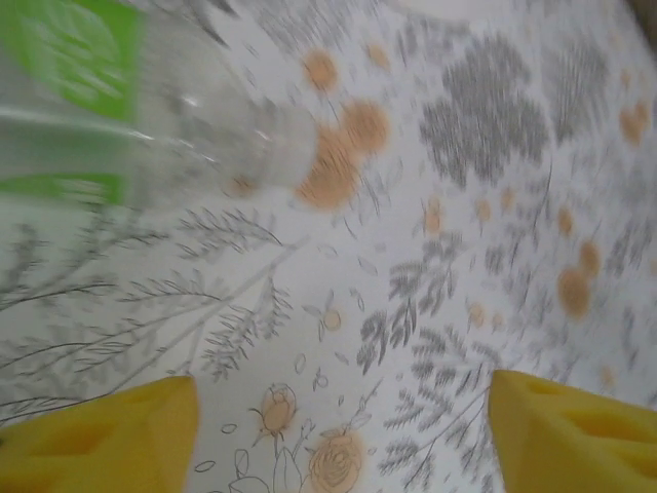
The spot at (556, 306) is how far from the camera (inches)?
11.2
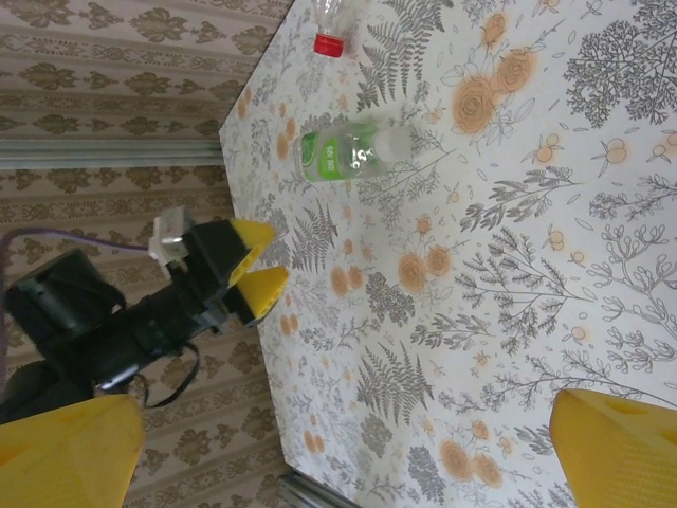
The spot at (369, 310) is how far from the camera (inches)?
19.9
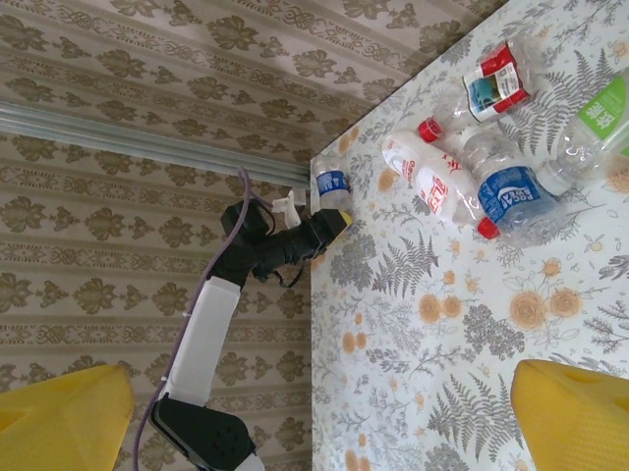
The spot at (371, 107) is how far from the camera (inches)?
28.9
